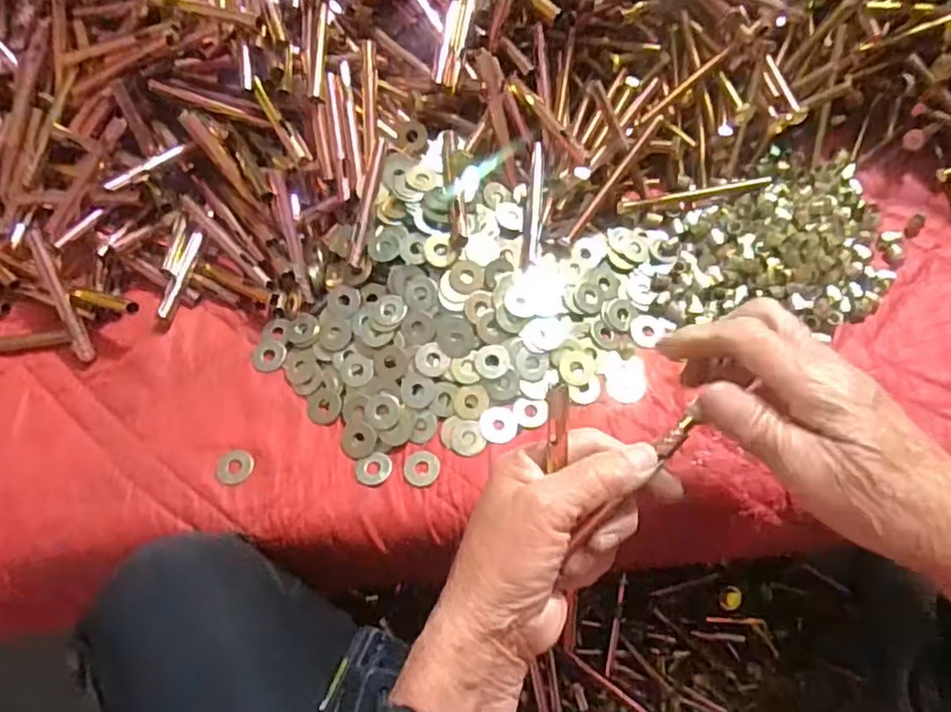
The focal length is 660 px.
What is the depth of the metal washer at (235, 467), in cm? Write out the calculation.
Opposite edges: (216, 466), (254, 466)
Physical size: about 2.3 cm
Apparent size = 254 - 216 = 38 px
Distance from the camera = focal length * physical size / apparent size = 660 * 2.3 / 38 = 39.9 cm
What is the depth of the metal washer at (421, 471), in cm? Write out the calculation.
Opposite edges: (402, 468), (440, 468)
Physical size: about 2.3 cm
Apparent size = 440 - 402 = 38 px
Distance from the camera = focal length * physical size / apparent size = 660 * 2.3 / 38 = 39.9 cm
